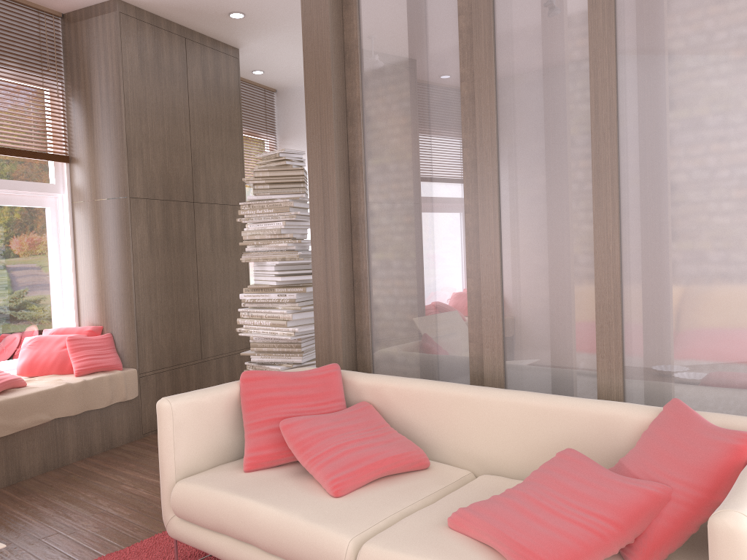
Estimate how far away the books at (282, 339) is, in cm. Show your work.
Opposite edges: (249, 339), (314, 338)
Actual span ≈ 46.4 cm
Span in pixels = sqrt((314 - 249)^2 + (339 - 338)^2) = 65 px
Focal length ≈ 650 px
Depth = focal length * actual span / span in pixels = 650 * 46.4 / 65 = 464.0 cm
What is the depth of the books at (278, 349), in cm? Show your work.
Opposite edges: (250, 349), (314, 347)
Actual span ≈ 45.8 cm
Span in pixels = sqrt((314 - 250)^2 + (349 - 347)^2) = 64 px
Depth = focal length * actual span / span in pixels = 650 * 45.8 / 64 = 465.2 cm
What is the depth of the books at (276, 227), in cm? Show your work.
Opposite edges: (245, 227), (310, 226)
Actual span ≈ 46.6 cm
Span in pixels = sqrt((310 - 245)^2 + (227 - 226)^2) = 65 px
Depth = focal length * actual span / span in pixels = 650 * 46.6 / 65 = 466.0 cm
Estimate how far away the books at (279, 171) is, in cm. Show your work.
Opposite edges: (253, 172), (306, 171)
Actual span ≈ 37.6 cm
Span in pixels = sqrt((306 - 253)^2 + (172 - 171)^2) = 53 px
Depth = focal length * actual span / span in pixels = 650 * 37.6 / 53 = 461.1 cm
